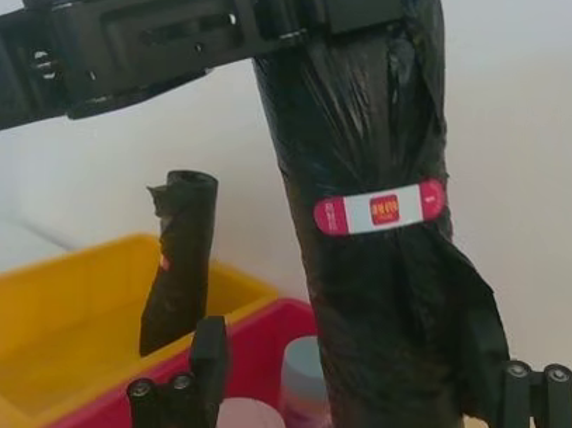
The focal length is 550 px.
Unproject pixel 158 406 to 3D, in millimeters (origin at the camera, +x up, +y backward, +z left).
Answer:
(-50, -145, 33)

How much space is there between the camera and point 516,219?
1.203 ft

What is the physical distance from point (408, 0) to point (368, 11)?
0.011 metres

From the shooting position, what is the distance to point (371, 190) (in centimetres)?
13.5

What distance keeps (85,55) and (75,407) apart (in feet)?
0.849

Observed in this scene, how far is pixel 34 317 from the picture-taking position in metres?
0.477

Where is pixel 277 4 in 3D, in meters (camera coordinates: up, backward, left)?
(0.046, -0.121, 0.002)

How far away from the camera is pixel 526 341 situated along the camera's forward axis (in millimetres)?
379

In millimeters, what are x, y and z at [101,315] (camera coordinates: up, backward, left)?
(-95, -528, 172)

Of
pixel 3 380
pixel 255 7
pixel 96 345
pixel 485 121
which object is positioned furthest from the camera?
pixel 96 345

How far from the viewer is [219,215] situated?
523 mm

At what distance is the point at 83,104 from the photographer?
0.122 meters

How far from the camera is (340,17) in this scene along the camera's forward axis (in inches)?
4.79

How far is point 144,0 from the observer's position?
0.118 meters

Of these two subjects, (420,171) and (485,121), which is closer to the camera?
(420,171)

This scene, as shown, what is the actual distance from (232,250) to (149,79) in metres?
0.407

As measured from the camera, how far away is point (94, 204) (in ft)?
2.058

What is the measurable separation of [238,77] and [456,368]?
370mm

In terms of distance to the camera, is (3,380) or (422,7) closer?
(422,7)

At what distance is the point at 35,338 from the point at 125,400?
0.188 meters

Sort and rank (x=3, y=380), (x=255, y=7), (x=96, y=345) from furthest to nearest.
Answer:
1. (x=96, y=345)
2. (x=3, y=380)
3. (x=255, y=7)

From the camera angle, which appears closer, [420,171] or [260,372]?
[420,171]

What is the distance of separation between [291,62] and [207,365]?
0.285ft
